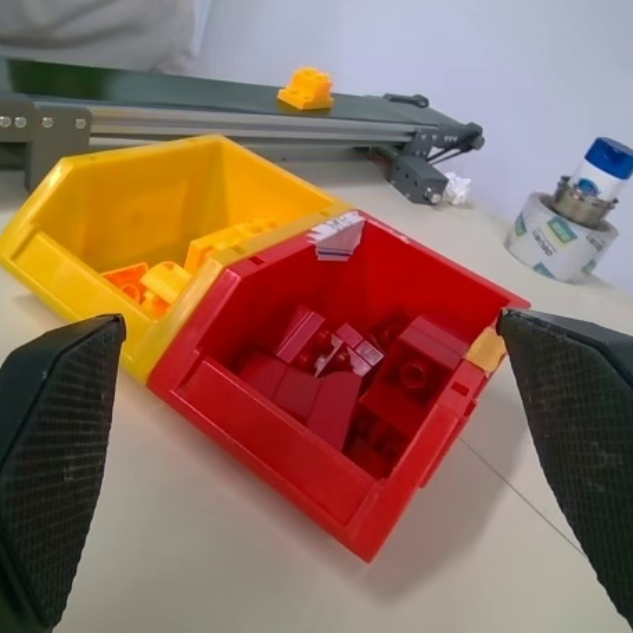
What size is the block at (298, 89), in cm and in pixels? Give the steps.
Actual size ≈ 5.1 cm
Opposite edges: (281, 89), (330, 89)
Size in pixels = 330 - 281 = 49 px
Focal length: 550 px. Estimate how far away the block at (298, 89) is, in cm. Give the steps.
Depth = focal length · actual size / size in pixels = 550 · 5.1 / 49 = 57.2 cm
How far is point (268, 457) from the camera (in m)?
0.209
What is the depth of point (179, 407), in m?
0.224
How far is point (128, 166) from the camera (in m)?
0.301
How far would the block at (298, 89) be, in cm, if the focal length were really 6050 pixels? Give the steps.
Depth = focal length · actual size / size in pixels = 6050 · 5.1 / 49 = 629.7 cm
